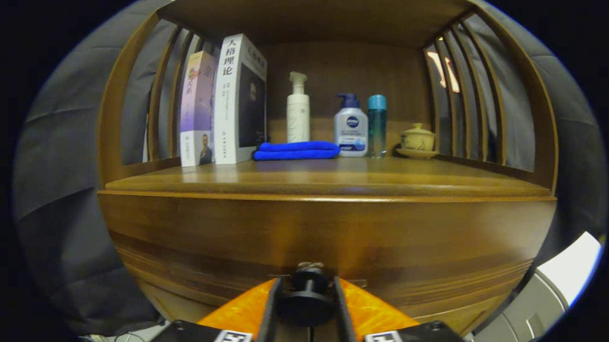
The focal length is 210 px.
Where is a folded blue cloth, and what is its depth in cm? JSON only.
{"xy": [295, 147], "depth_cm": 31.3}
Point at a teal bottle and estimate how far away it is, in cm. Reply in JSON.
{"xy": [376, 123], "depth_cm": 34.9}
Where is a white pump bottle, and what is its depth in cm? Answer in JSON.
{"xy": [298, 111], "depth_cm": 34.5}
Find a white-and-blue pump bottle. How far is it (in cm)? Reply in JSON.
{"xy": [352, 126], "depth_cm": 33.9}
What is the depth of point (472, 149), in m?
0.276
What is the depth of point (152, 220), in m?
0.146
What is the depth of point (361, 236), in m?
0.133
